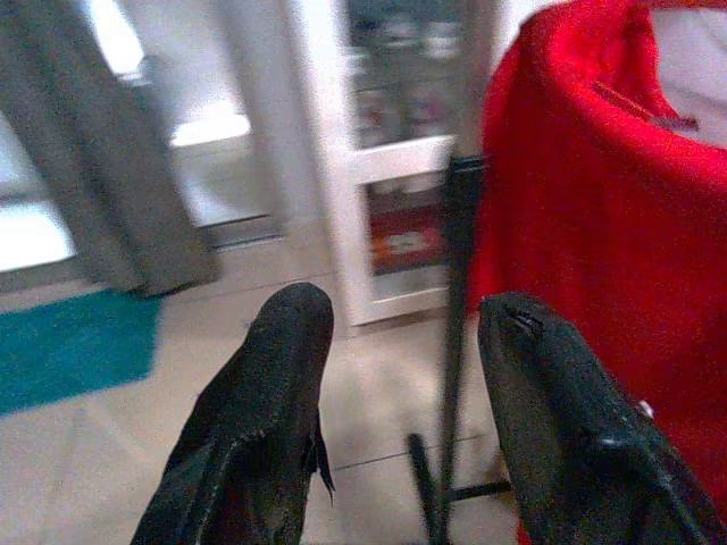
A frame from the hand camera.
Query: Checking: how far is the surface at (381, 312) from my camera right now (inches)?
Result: Its depth is about 40.6 in.
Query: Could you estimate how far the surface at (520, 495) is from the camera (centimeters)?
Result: Close to 8.3 cm.
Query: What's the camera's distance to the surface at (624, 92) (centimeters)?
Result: Estimated at 25.9 cm.
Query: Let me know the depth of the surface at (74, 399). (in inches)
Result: Somewhere near 40.2 in.
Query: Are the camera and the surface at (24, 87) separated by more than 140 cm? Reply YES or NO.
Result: NO.
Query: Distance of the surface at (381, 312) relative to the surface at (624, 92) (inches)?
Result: approx 31.6 in
